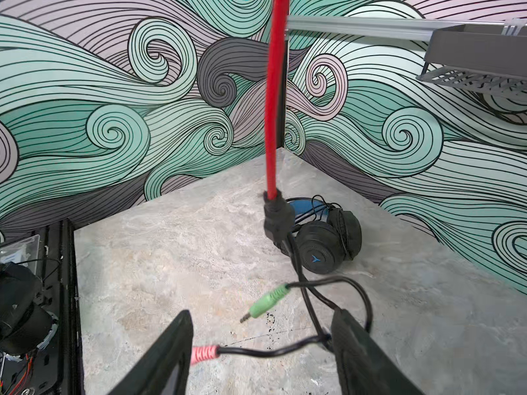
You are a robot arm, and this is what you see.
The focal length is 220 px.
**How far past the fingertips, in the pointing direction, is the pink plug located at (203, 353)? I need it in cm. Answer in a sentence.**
The pink plug located at (203, 353) lies ahead of the gripper tips, along the gripper axis, by 15.2 cm.

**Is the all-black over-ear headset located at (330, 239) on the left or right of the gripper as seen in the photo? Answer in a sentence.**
The all-black over-ear headset located at (330, 239) is positioned to the gripper's right.

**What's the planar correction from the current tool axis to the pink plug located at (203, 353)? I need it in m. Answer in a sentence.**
Move the gripper 0.091 m to the left and 0.288 m down.

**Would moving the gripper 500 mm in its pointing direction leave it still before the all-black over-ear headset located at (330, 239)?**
No.

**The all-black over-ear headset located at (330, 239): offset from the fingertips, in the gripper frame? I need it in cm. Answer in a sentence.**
It's 13.4 cm to the right, 17.4 cm down and 27.7 cm forward.

